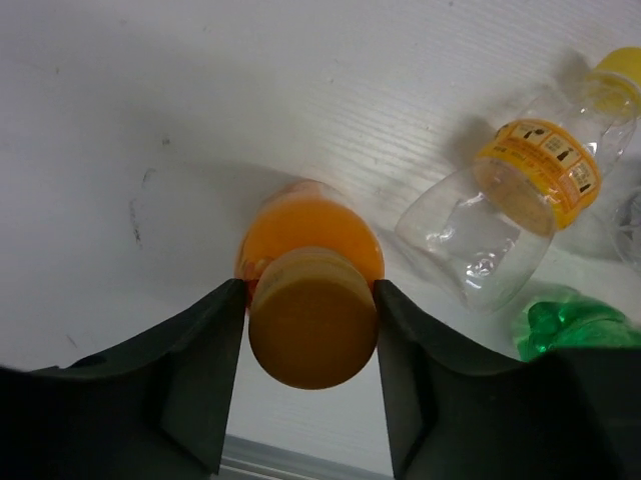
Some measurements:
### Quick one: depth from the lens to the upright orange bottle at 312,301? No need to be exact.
That's 11 centimeters.

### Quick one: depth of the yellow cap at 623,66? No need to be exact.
That's 19 centimeters.

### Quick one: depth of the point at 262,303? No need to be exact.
That's 11 centimeters.

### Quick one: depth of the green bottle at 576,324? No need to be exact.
That's 21 centimeters.

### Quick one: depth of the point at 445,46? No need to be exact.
That's 20 centimeters.

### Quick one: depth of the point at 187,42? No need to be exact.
That's 19 centimeters.

